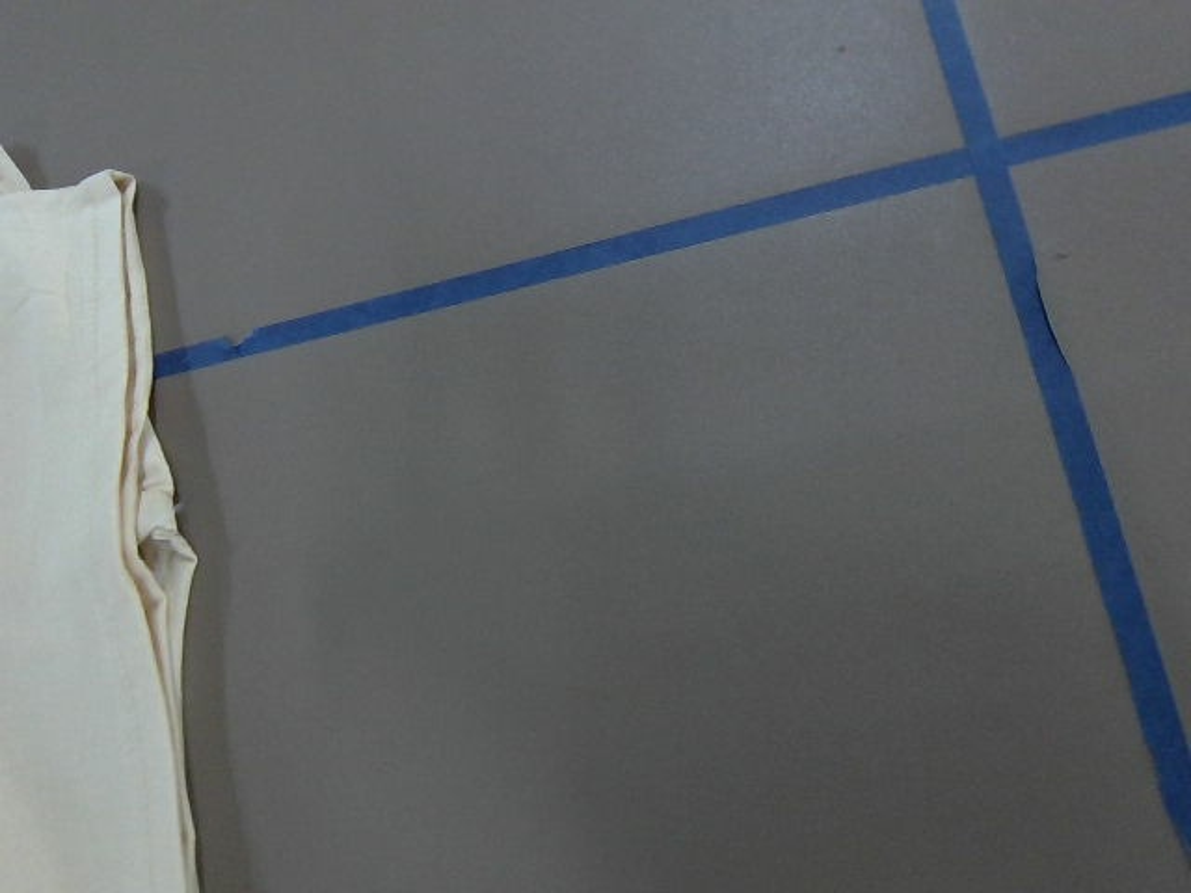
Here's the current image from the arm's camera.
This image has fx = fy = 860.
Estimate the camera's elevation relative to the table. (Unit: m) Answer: It's 0.263m up.
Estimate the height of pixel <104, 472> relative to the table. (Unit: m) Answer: It's 0.016m up.
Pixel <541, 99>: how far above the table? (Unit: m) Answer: Its height is 0.000m.
